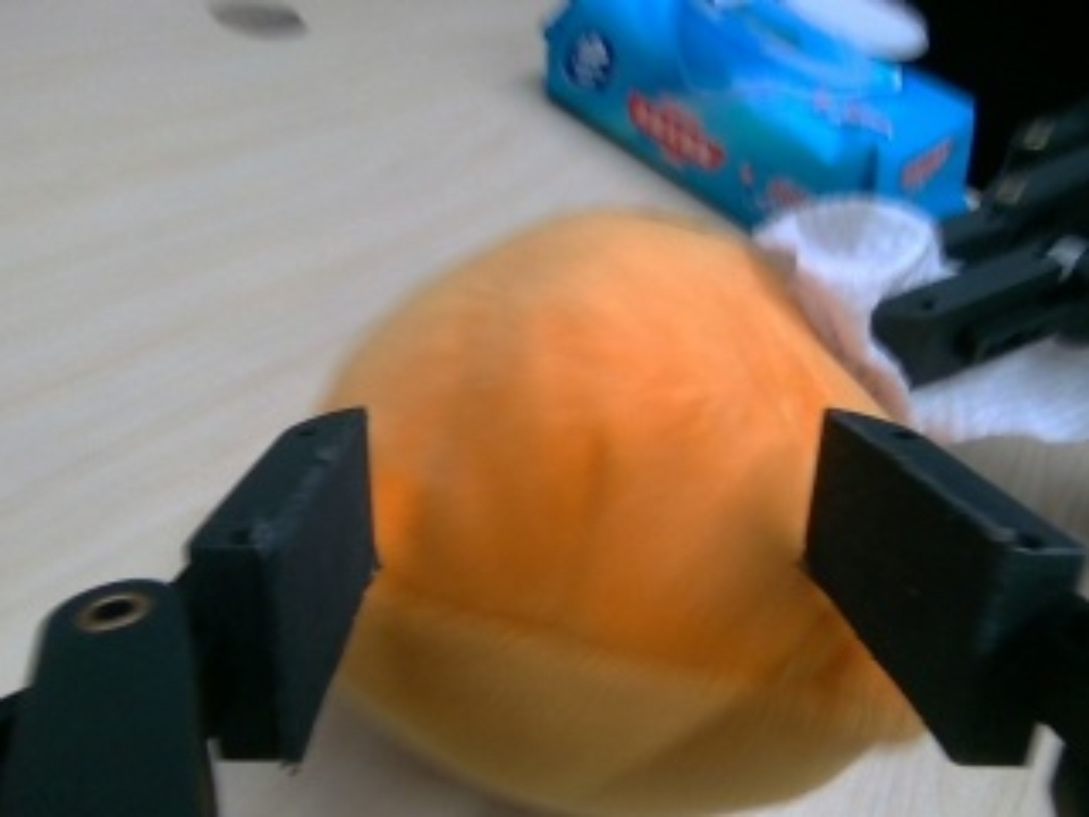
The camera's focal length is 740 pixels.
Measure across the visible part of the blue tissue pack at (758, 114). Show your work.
Physical size ≈ 19.4 cm
Endpoints: (573, 114), (971, 114)
Apparent size = 971 - 573 = 398 px
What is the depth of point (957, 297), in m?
0.147
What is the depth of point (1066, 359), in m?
0.157
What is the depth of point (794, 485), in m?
0.120
